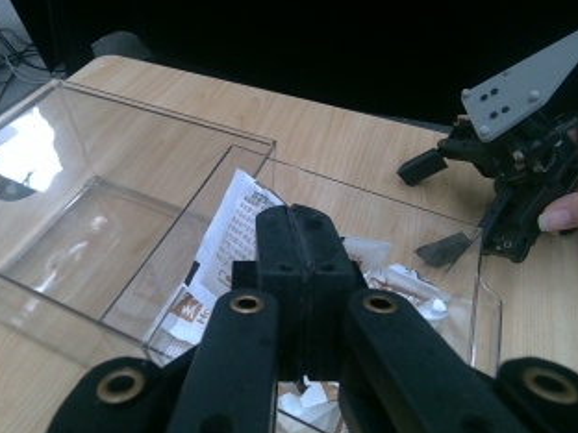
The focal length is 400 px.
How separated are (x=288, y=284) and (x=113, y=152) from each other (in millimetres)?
306

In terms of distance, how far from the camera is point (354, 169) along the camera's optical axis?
1.358ft

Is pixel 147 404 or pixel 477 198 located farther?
pixel 477 198

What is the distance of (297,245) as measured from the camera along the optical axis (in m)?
0.092

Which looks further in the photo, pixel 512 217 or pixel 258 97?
pixel 258 97

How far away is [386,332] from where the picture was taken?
0.219 ft

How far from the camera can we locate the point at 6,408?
239mm

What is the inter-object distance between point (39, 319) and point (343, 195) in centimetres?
19.5

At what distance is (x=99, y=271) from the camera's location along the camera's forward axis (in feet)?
1.019

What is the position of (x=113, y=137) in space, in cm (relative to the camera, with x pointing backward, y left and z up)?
(-31.8, 14.5, 6.5)

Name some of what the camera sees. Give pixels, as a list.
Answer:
- white paper sachet [239, 221]

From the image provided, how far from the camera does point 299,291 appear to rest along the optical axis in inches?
3.16

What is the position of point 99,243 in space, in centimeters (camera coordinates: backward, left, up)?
(-32.8, 16.3, -2.3)

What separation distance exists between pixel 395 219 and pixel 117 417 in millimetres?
230

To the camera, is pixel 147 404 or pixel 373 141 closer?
pixel 147 404

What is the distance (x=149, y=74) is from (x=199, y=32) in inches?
26.62

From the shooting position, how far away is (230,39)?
103.1 centimetres

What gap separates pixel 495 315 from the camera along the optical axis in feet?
0.717
